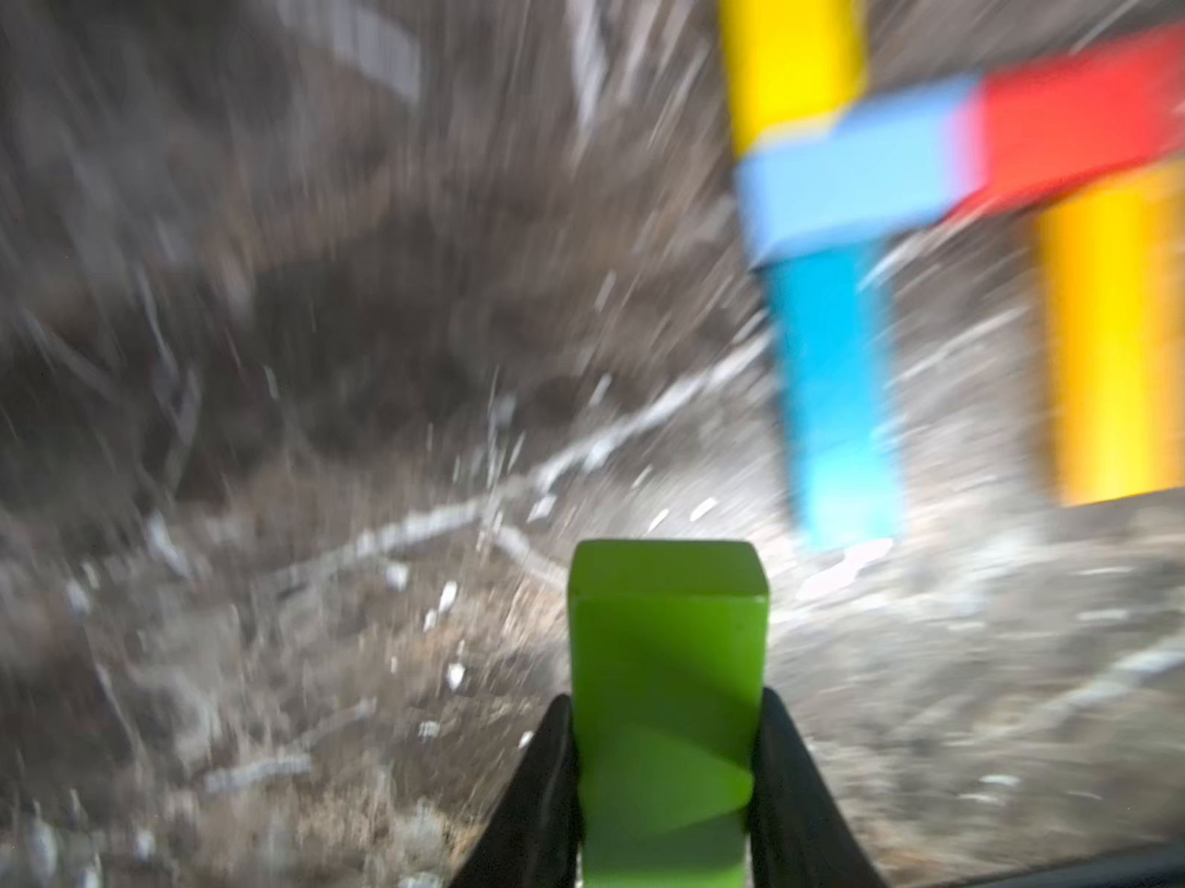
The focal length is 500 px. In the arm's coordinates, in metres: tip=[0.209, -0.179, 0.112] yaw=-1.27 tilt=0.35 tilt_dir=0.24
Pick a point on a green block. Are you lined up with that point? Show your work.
Green block: pixel (666, 630)
Spot straight below the gripper: (653, 712)
Offset right in the image ~ 0.002 m
Offset up in the image ~ 0.027 m
Image right, in the arm's axes = (cos(yaw), sin(yaw)) = (cos(-1.27), sin(-1.27)) = (0.296, -0.955)
Image up, in the arm's axes = (-sin(yaw), cos(yaw)) = (0.955, 0.296)
Move = offset right * image right + offset up * image up = 0.002 * (0.296, -0.955) + 0.027 * (0.955, 0.296) = (0.026, 0.006) m
Goal = tip + move = (0.209, -0.179) + (0.026, 0.006) = (0.235, -0.173) m
Distance to move = sqrt(0.026**2 + 0.006**2) = 0.027 m
Lined up (within 0.02 m)? 0.027 >= 0.02, so no
